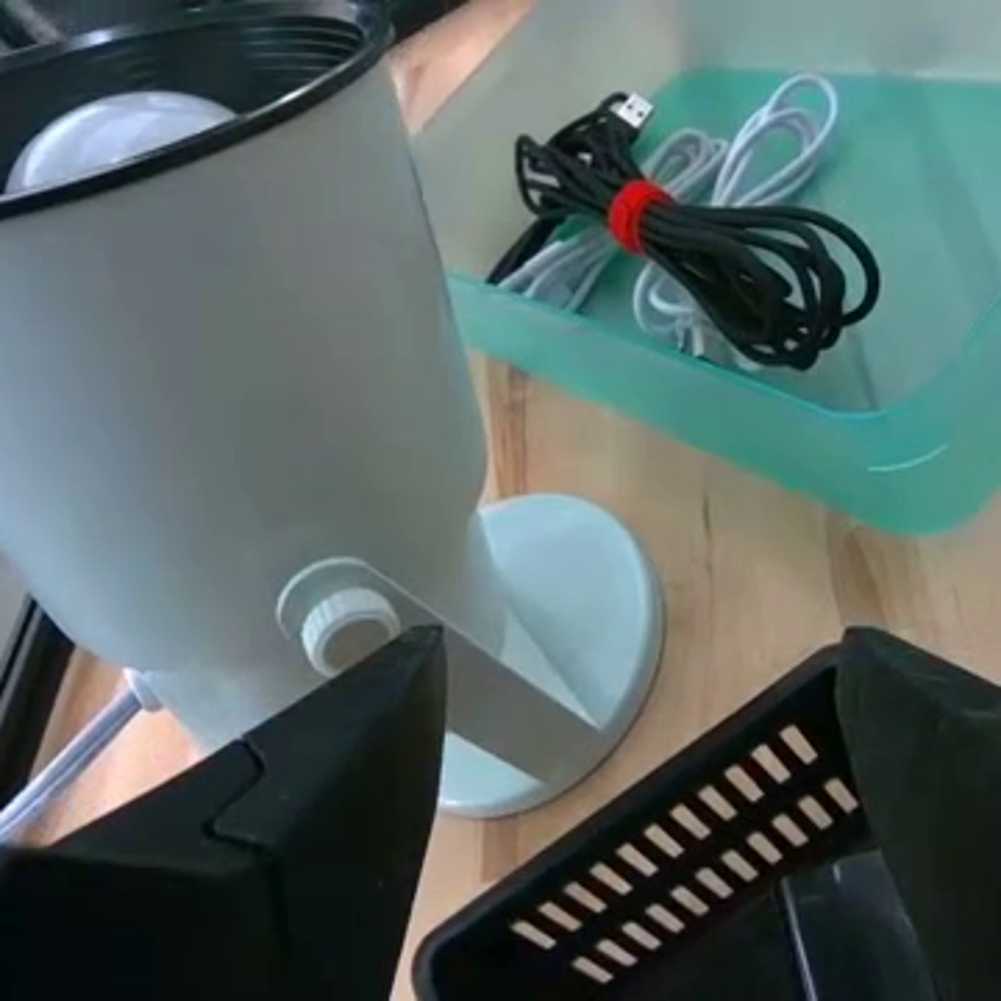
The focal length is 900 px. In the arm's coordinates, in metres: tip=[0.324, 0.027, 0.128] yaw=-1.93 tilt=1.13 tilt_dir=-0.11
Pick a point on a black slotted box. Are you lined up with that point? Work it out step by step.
Black slotted box: at (682, 821)
Spot straight below the gripper: (846, 895)
Gap right in the picture ≈ -0.025 m
Gap up in the picture ≈ 0.013 m
Picture right, in the arm's axes = (cos(yaw), sin(yaw)) = (cos(-1.93), sin(-1.93)) = (-0.352, -0.936)
Picture up, in the arm's axes = (-sin(yaw), cos(yaw)) = (0.936, -0.352)
Move = gap right × picture right + gap up × picture up = -0.025 × (-0.352, -0.936) + 0.013 × (0.936, -0.352) = (0.021, 0.019) m
New position = tip + move = (0.324, 0.027) + (0.021, 0.019) = (0.345, 0.046) m
Distance to move = √(0.021² + 0.019²) = 0.028 m
Lined up (within 0.02 m)? 0.028 ≥ 0.02, so no
